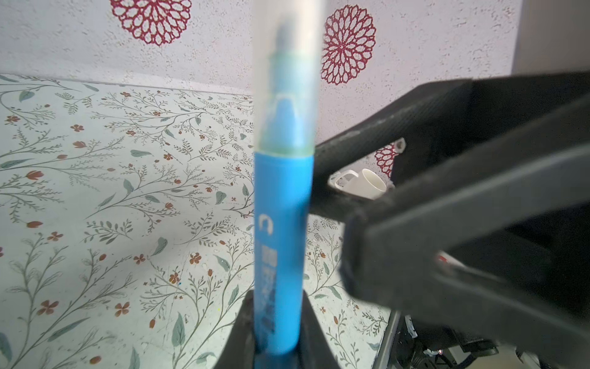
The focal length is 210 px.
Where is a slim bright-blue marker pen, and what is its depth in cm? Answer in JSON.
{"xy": [287, 21], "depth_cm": 3.9}
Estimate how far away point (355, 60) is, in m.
0.66
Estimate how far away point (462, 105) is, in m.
0.08
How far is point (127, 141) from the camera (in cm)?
38.0
